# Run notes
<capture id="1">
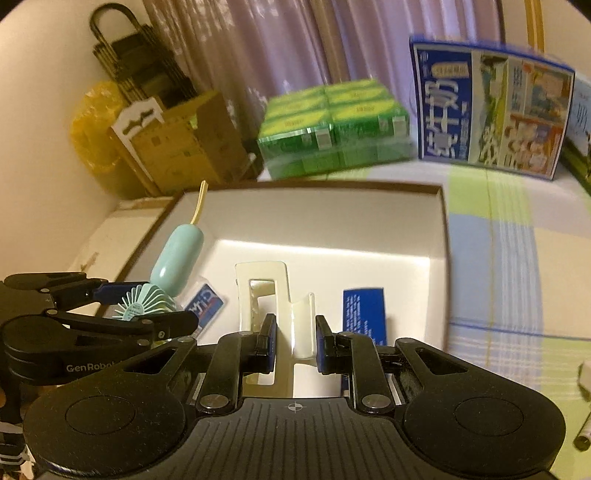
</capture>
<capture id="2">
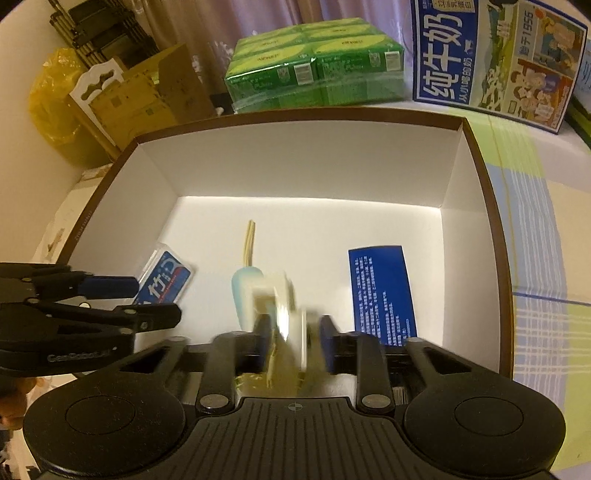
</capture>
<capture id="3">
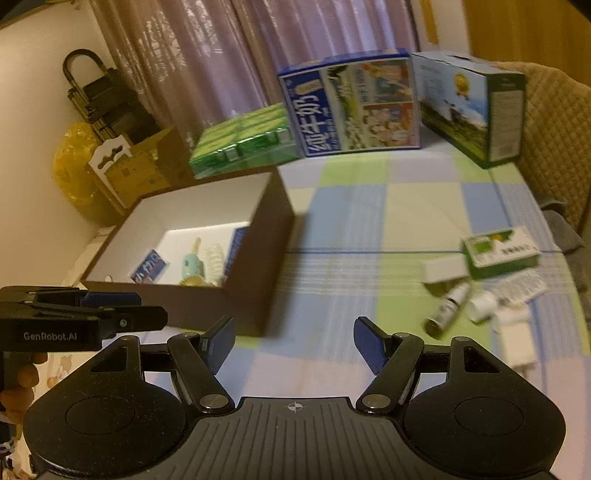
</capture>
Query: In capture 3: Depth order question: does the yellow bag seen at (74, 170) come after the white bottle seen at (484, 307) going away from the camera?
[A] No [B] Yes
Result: [B]
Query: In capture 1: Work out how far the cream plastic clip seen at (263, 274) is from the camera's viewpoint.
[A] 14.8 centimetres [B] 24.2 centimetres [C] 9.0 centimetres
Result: [A]
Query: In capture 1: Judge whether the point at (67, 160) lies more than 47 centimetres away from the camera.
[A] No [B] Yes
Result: [B]
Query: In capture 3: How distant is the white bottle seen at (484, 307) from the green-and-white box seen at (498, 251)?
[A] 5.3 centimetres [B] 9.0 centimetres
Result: [B]
